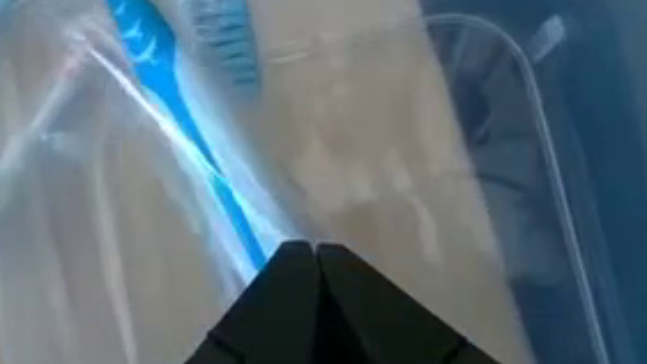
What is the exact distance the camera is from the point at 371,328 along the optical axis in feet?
0.257

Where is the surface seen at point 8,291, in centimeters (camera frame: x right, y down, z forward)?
(-9.0, 3.1, 20.4)

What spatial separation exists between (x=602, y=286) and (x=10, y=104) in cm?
16.7

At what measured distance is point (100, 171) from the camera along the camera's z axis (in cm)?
20.5

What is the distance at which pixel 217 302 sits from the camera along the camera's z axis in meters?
0.203

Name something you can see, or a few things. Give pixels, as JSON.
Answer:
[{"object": "clear bin", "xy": [579, 130]}, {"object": "blue toothbrush", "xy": [176, 114]}]

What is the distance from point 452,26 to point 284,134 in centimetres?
5.5

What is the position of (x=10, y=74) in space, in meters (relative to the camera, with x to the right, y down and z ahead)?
(-0.090, -0.031, 0.205)

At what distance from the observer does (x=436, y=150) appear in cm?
20.5

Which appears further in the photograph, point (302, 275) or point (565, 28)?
point (565, 28)

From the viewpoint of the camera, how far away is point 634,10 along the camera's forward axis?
208 mm

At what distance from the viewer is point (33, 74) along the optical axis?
8.05 inches

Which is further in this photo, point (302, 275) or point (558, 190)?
point (558, 190)

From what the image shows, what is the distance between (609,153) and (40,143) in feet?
0.506

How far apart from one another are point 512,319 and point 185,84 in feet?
0.364

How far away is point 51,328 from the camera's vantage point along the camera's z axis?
0.203m

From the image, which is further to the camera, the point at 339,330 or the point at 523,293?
the point at 523,293

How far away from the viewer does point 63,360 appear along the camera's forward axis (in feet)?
0.663
